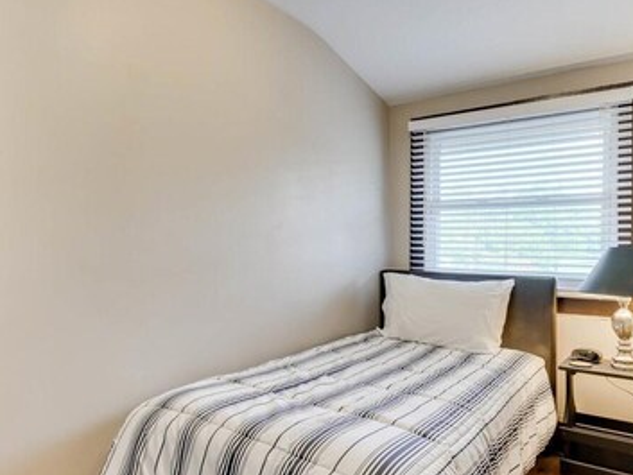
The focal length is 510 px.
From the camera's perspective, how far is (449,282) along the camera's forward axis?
3083mm

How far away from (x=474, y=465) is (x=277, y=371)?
0.93 meters

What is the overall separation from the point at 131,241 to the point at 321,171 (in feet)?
4.51

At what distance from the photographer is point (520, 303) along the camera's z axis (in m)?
2.98

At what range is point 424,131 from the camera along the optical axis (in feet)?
11.6

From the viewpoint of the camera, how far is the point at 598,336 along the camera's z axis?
294cm

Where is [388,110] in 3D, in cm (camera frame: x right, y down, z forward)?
(49, -89, 371)

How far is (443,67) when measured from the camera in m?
3.15

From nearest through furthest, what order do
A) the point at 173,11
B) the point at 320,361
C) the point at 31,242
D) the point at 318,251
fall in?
the point at 31,242 → the point at 173,11 → the point at 320,361 → the point at 318,251

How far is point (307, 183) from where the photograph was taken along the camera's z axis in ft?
9.46

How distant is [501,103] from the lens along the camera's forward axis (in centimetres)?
327

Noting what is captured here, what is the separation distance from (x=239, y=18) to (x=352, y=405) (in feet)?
5.94

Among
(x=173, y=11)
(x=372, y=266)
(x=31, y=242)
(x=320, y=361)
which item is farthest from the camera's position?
(x=372, y=266)

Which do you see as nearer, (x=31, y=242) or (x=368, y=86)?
(x=31, y=242)

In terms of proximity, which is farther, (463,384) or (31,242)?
(463,384)

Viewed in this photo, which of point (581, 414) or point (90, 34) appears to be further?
point (581, 414)

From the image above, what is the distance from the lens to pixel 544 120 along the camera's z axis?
3146mm

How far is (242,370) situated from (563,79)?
2.45 meters

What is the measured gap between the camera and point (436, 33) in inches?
111

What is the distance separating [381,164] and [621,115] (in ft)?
4.57

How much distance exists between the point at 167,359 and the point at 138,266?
0.40 m

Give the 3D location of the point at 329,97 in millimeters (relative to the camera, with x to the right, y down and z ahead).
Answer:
(64, -820, 3081)

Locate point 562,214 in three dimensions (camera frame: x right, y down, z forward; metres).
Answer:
(1.41, -0.13, 3.09)
